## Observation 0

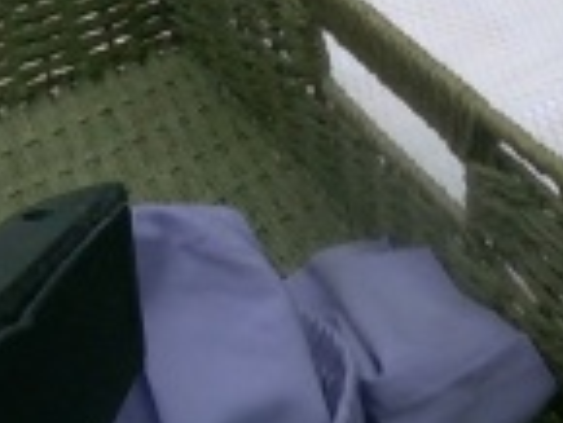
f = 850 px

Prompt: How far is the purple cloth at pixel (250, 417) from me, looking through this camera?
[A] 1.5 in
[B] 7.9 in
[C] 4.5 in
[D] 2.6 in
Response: [B]

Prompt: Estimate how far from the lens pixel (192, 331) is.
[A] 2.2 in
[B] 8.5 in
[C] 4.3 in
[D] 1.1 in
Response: [B]

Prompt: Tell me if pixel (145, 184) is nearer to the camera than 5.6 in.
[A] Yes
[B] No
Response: [B]

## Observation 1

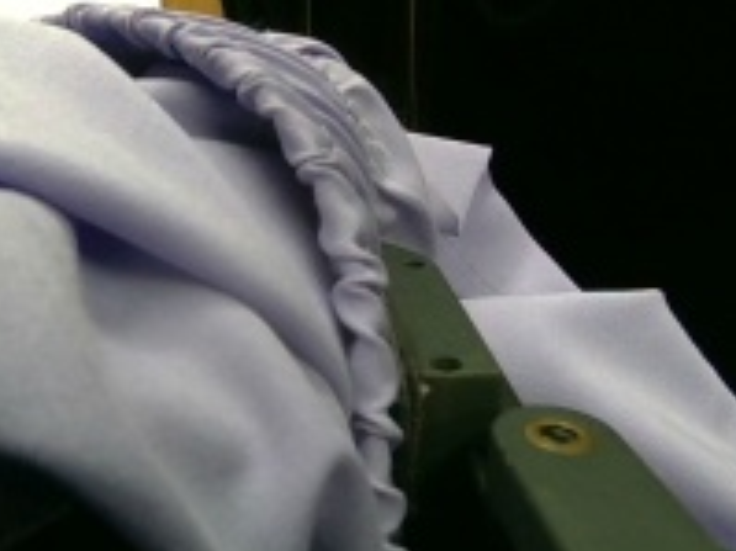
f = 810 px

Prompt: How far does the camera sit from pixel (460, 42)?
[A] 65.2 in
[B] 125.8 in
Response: [A]

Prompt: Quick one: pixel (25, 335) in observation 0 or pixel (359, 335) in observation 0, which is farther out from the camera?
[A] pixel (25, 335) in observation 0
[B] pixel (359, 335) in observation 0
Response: [B]

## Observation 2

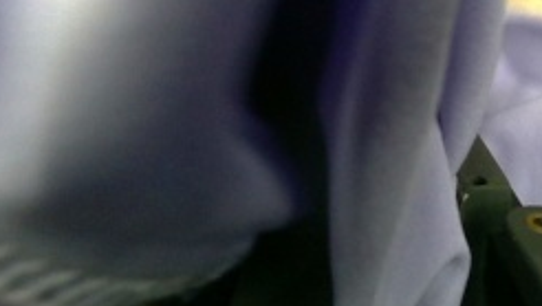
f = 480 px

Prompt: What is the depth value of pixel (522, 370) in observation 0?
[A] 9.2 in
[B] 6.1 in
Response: [A]

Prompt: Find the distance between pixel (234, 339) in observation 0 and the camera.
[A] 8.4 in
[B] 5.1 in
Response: [A]

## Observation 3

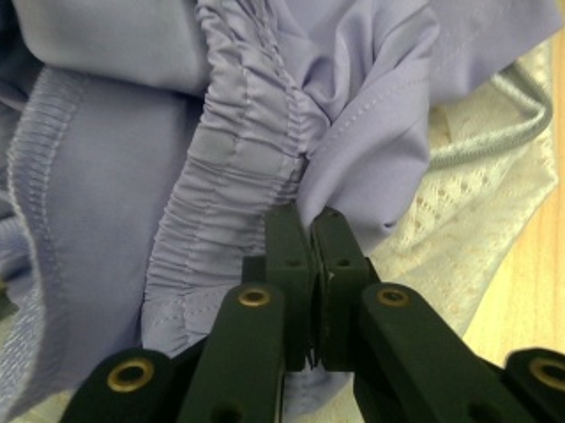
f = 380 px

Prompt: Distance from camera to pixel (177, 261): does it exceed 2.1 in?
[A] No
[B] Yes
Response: [B]

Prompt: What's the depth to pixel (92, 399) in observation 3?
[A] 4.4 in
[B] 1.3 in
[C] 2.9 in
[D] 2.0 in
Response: [D]

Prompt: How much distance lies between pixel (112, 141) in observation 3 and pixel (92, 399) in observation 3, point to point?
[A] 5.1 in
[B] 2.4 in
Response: [B]

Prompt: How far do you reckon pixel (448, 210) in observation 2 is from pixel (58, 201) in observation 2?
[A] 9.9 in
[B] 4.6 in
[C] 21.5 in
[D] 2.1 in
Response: [D]

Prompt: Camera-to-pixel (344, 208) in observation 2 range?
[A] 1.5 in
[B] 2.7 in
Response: [B]

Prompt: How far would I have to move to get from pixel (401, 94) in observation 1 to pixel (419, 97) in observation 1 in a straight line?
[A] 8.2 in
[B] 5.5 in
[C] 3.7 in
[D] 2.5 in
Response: [D]

